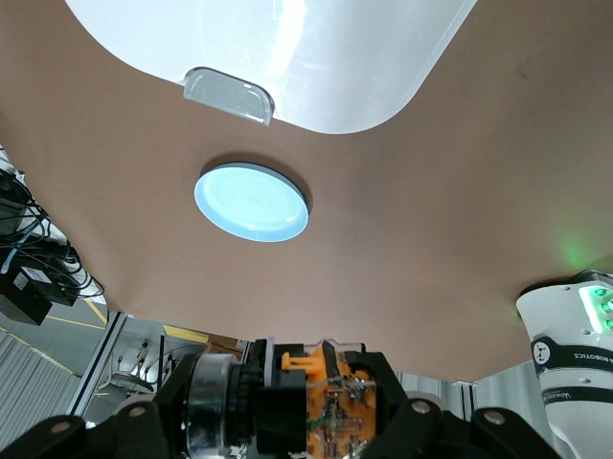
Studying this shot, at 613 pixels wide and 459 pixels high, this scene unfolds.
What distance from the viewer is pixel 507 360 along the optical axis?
3.303 ft

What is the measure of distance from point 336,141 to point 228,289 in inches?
21.77

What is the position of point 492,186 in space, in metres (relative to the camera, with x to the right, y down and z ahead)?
(0.252, -0.060, 0.505)

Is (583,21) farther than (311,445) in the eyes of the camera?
Yes

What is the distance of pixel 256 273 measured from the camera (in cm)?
81.6

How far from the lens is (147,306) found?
110.4 centimetres

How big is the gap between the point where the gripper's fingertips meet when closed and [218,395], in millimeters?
46

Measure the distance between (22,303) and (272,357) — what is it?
1.126 m

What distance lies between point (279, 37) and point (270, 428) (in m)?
0.211

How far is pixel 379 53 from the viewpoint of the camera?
0.224 metres

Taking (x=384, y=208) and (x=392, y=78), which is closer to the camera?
(x=392, y=78)

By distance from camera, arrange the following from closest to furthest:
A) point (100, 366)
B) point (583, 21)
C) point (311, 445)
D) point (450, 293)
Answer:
point (311, 445) → point (583, 21) → point (450, 293) → point (100, 366)

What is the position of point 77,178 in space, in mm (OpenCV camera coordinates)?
(-401, -91, 636)

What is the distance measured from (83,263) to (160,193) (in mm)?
445

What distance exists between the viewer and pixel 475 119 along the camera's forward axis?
424mm

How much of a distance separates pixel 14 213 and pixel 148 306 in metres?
0.459

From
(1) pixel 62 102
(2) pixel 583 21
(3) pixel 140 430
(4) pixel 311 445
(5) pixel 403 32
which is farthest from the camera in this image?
(1) pixel 62 102

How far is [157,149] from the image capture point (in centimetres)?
54.7

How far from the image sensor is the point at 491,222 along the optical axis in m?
0.563

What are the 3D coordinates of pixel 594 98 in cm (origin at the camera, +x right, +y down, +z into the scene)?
(29.8, -13.8, 38.3)

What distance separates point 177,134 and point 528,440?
1.706ft

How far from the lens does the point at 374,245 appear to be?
65.9cm

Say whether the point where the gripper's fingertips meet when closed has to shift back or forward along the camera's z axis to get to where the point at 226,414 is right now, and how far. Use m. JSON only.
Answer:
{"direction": "back", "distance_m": 0.042}

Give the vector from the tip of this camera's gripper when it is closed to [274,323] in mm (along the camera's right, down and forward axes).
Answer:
(-86, 203, 887)

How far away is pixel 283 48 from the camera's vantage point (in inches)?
9.06

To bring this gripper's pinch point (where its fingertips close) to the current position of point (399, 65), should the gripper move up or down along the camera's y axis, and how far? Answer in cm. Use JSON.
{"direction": "up", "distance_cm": 16.3}

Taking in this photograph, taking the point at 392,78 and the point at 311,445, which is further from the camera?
the point at 392,78
